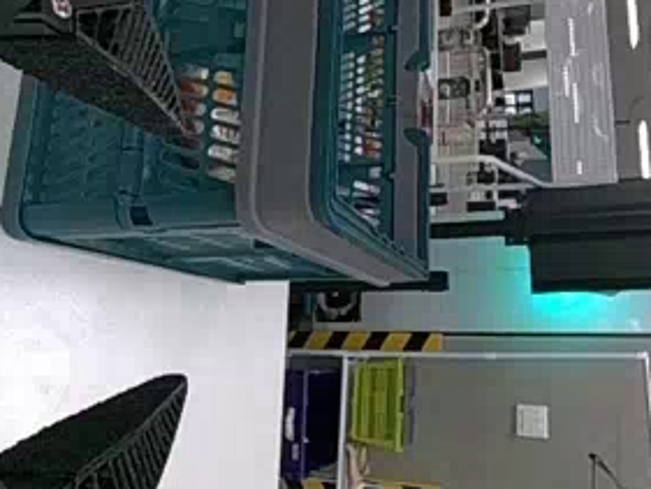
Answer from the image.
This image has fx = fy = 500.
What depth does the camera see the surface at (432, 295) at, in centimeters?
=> 225.7 centimeters, roughly.
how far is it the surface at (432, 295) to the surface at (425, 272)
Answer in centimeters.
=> Approximately 178.0 centimeters.
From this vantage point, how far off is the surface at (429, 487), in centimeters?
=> Approximately 203.7 centimeters.
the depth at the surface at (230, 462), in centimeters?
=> Close to 63.0 centimeters.
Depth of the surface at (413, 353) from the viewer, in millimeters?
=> Around 1999 millimeters.
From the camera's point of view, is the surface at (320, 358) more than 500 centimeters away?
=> no
